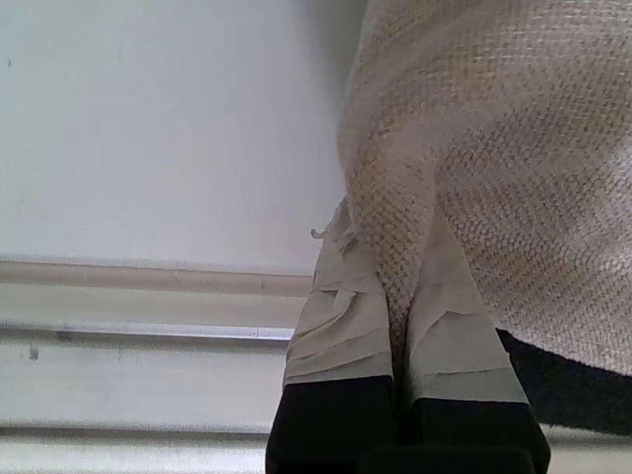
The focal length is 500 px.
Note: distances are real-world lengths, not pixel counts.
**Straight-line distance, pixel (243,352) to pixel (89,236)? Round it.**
About 3 inches, straight-line.

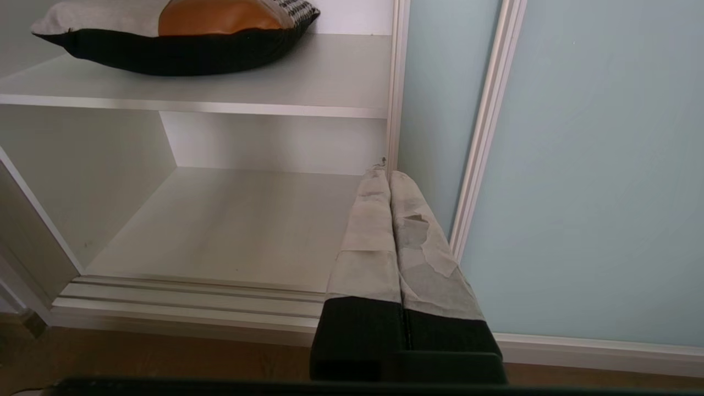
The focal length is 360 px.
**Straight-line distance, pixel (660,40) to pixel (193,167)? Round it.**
About 44 inches, straight-line.

